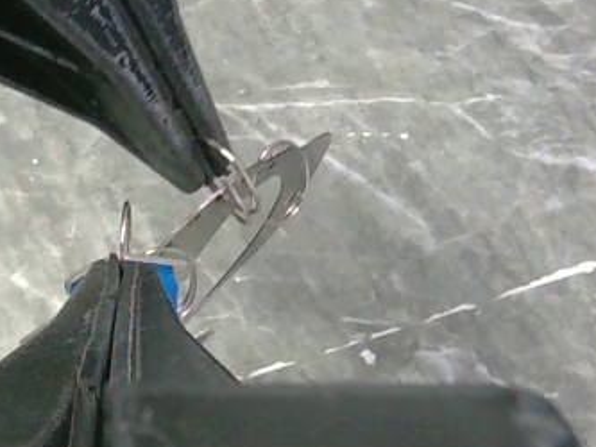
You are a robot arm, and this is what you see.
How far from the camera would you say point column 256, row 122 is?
44.8 cm
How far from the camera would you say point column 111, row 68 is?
14.7 cm
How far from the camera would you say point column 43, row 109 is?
43.3 cm
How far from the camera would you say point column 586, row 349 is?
42.7 cm
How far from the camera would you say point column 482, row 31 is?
48.8 cm
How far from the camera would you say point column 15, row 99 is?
43.2 cm
